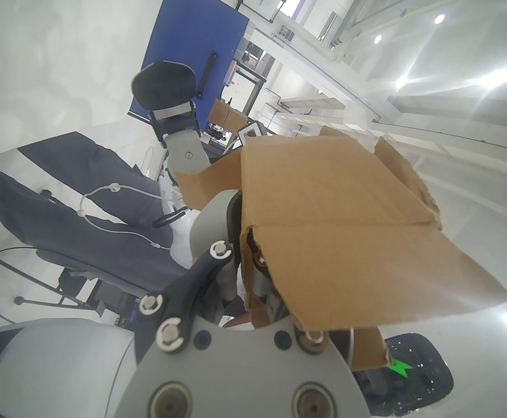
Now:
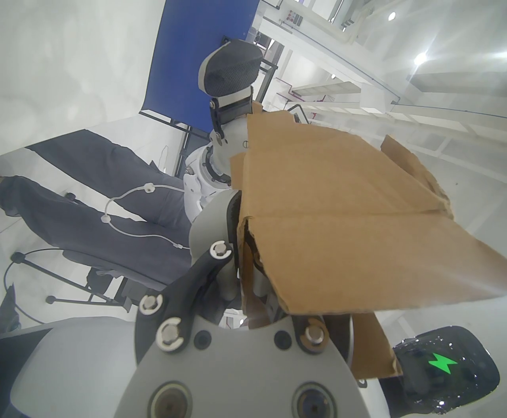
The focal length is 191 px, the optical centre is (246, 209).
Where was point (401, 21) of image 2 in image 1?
[386, 45]
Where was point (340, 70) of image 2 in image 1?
[326, 86]
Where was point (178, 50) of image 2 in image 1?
[168, 59]
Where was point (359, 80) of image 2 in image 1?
[343, 97]
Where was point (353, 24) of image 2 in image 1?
[341, 44]
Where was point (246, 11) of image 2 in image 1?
[236, 29]
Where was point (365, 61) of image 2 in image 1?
[350, 80]
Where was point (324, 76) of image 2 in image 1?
[311, 90]
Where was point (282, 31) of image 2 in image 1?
[274, 45]
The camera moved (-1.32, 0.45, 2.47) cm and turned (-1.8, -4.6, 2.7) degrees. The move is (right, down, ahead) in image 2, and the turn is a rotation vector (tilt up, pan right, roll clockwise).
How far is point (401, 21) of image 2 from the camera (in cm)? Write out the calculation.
Same point in image 1: (386, 45)
Lens distortion: too large to triangulate
Estimated depth ≈ 463.3 cm
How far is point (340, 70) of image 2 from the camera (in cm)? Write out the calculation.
Same point in image 1: (326, 86)
Lens distortion: too large to triangulate
Estimated depth ≈ 623.5 cm
